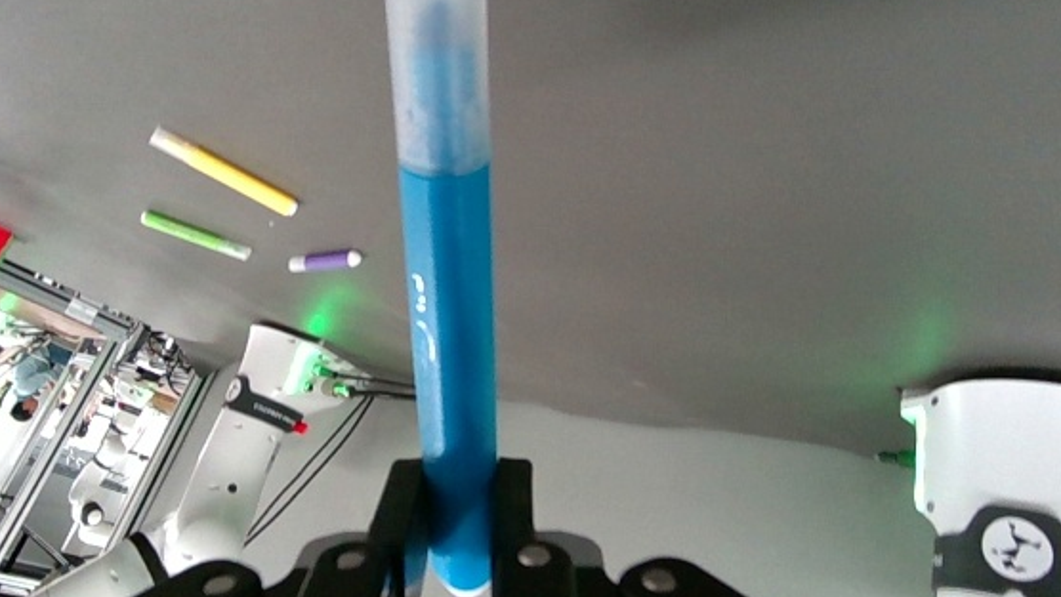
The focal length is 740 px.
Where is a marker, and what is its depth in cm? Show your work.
Pixel: (445, 308)
Opposite edges: (406, 267), (494, 265)
Size in the image = sqrt((494 - 406)**2 + (267 - 265)**2) = 88 px
Actual size ~ 1.6 cm
Depth = focal length * actual size / size in the image = 740 * 1.6 / 88 = 13.5 cm
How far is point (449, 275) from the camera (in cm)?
13.1
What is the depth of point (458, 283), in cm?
13.2
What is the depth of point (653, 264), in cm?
54.0
